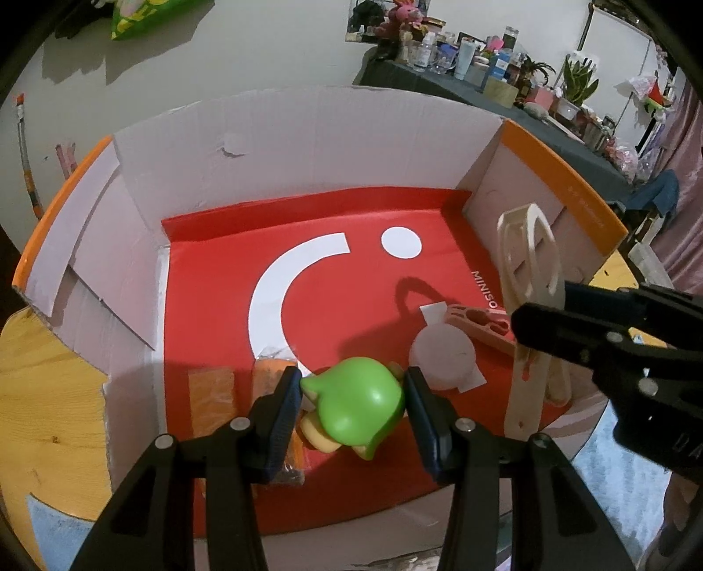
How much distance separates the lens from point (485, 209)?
0.673 feet

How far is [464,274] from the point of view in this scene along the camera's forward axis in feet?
0.639

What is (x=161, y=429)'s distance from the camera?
0.373 feet

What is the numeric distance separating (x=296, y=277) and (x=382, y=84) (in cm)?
85.3

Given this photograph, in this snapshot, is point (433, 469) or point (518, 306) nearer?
point (433, 469)

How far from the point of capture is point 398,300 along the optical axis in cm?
17.5

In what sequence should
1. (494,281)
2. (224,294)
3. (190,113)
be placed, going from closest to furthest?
(190,113), (224,294), (494,281)

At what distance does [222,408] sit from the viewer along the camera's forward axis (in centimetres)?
11.6

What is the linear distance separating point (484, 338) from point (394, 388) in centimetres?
8.9

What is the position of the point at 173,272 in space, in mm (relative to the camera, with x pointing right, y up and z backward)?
(-129, 24, -163)

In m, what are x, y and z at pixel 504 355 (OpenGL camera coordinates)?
(0.102, -0.034, -0.157)

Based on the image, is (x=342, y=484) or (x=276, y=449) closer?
(x=276, y=449)

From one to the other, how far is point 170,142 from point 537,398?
0.234 metres

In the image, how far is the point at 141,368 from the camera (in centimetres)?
12.0

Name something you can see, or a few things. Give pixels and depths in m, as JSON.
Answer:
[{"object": "open cardboard box", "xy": [307, 140], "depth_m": 0.144}, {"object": "pink clip", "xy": [478, 323], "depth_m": 0.161}, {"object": "red box floor", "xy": [351, 272], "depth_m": 0.182}, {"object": "white round disc", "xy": [444, 356], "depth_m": 0.143}]

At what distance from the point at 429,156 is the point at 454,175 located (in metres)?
0.033

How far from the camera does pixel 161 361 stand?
0.134 m

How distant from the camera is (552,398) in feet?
0.373
